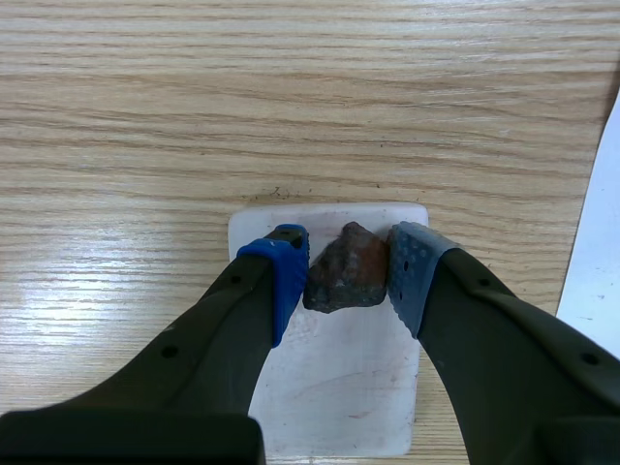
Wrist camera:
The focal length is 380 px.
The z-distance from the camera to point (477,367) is 9.2cm.
